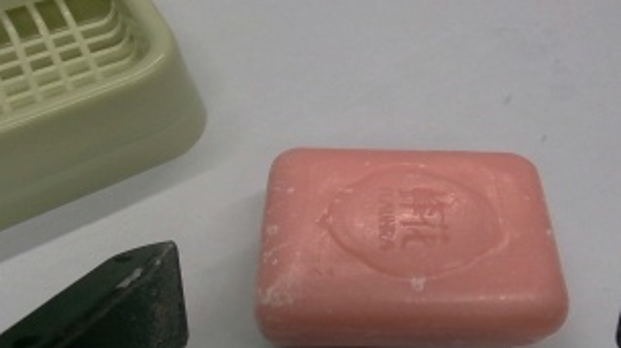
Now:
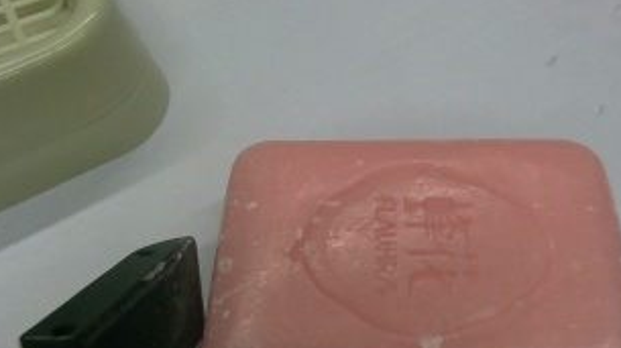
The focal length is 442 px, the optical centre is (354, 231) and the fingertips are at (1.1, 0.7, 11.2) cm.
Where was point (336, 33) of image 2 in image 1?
[341, 72]
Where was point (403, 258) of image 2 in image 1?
[398, 227]
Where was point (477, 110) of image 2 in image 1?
[450, 133]
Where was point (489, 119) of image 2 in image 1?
[459, 140]
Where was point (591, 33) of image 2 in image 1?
[537, 80]
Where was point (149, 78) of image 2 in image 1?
[195, 103]
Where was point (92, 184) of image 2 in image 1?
[145, 182]
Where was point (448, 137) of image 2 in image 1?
[429, 152]
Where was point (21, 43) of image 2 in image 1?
[95, 71]
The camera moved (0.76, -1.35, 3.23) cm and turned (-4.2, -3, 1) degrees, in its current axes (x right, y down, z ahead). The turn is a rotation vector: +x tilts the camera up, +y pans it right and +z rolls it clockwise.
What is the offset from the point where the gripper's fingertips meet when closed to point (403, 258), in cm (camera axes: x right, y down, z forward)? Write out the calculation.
In image 1: (398, 227)
Lens distortion: small
Without the rotation = (398, 227) rotated by (4.2, 3, -1) degrees = (421, 193)
Parallax in y = 193 − 258 = -65 px
Pixels from centre = 193 − 231 = -38 px
Depth = (focal length × move down − pixels from centre × move ahead) / parallax = (442 × (-1.35) − (-38) × 3.23) / (-65) = (-596.7 − (-122.74)) / (-65) = -473.96 / (-65) = 7.3 cm
Right of the camera = (x − centre x) × depth / focal length = (403 − 354) × 7.3 / 442 = 0.8 cm
Down from the camera = (y − centre y) × depth / focal length = (258 − 231) × 7.3 / 442 = 0.4 cm
From the fingertips = (right, down, depth) − fingertips = (0.8, 0.4, 7.3) − (1.1, 0.7, 11.2) = (-0.3, -0.3, -3.9) cm
Is that point where the fingertips would close? maybe
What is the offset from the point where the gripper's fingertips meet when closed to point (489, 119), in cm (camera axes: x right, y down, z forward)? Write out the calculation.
In image 1: (459, 140)
Lens distortion: small, but the shift is too small to rely on once the turn is undone
Estimated depth ≈ 12.6 cm
Right of the camera = (x − centre x) × depth / focal length = (489 − 354) × 12.6 / 442 = 3.8 cm
Down from the camera = (y − centre y) × depth / focal length = (119 − 231) × 12.6 / 442 = -3.2 cm
From the fingertips = (right, down, depth) − fingertips = (3.8, -3.2, 12.6) − (1.1, 0.7, 11.2) = (2.7, -3.9, 1.4) cm
Is that point where the fingertips would close? no
